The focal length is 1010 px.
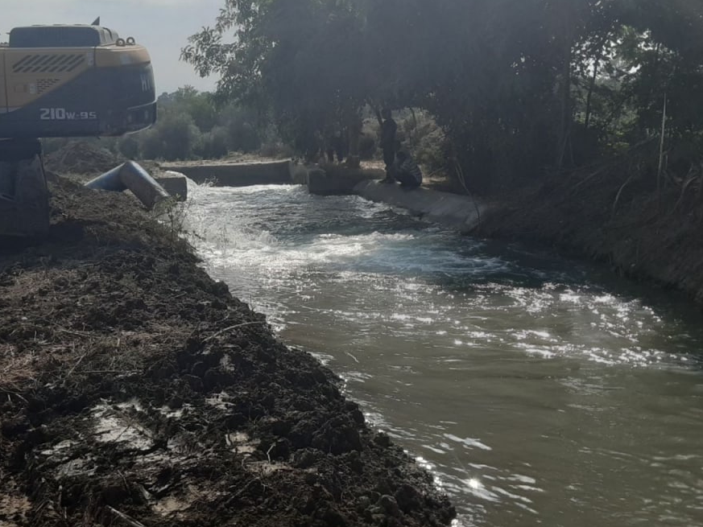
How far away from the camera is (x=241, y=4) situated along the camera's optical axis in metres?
34.8

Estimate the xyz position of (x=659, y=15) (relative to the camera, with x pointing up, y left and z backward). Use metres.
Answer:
(4.54, -5.62, -18.72)

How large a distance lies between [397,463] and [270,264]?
36.1ft

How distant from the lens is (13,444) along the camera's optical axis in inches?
243

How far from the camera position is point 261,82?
1286 inches

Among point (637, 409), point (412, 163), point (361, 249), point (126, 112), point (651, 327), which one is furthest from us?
point (412, 163)

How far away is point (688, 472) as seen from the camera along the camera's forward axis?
709 cm

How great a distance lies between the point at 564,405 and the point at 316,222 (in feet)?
52.7

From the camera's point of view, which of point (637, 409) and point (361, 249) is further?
point (361, 249)

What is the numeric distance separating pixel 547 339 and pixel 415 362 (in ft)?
6.36

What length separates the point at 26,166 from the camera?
45.8 ft

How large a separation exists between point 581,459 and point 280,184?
31972 mm

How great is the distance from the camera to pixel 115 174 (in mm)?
24403

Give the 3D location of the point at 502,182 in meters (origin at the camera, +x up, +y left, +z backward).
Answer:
(1.82, -3.36, -22.76)

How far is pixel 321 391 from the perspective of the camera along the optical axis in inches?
296

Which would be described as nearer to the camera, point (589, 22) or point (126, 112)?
point (126, 112)

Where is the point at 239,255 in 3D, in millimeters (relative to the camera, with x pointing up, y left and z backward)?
(147, 2047, -18490)

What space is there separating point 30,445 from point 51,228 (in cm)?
897

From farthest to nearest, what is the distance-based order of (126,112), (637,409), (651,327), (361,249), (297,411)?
(361,249) > (126,112) > (651,327) > (637,409) > (297,411)

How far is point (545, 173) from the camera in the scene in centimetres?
2123

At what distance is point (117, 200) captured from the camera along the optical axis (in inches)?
820

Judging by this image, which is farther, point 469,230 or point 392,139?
point 392,139

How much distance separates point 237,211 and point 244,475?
22.2m
